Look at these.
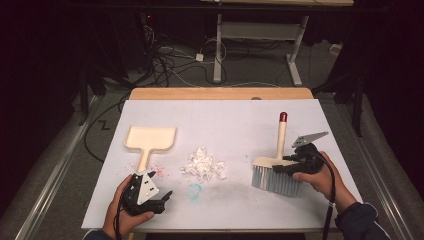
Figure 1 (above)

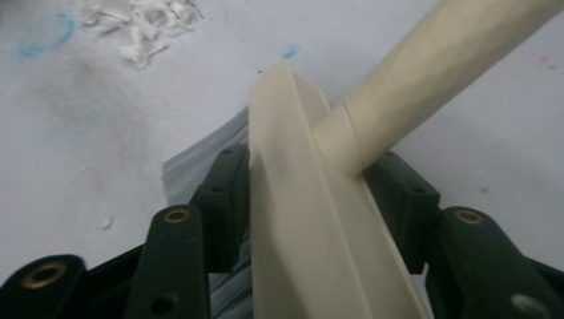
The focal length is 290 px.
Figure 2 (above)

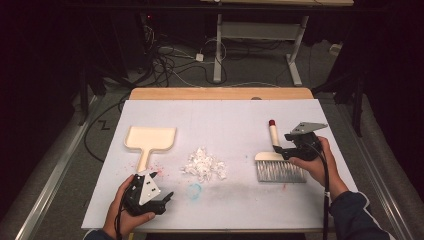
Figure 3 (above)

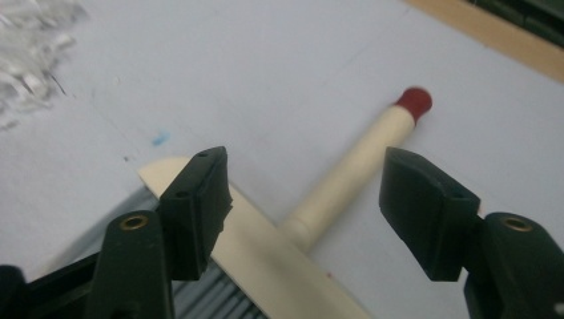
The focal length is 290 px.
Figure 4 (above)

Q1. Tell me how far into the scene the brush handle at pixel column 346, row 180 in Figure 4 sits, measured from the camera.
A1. 18.1 cm

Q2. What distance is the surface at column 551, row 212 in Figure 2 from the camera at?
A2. 12.6 cm

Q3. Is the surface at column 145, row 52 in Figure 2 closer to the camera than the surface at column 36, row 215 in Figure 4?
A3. no

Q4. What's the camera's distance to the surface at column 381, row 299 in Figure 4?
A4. 15.1 cm

